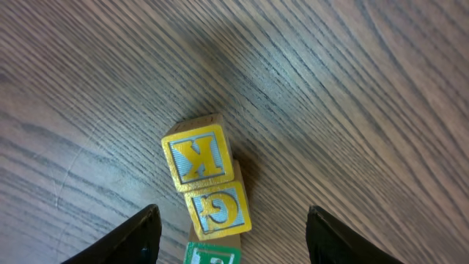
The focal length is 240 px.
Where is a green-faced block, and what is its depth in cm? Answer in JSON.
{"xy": [204, 253], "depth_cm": 12.6}
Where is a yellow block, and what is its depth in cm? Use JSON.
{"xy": [194, 141], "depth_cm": 11.1}
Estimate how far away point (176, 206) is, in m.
0.15
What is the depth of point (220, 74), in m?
0.13
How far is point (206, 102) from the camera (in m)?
0.14
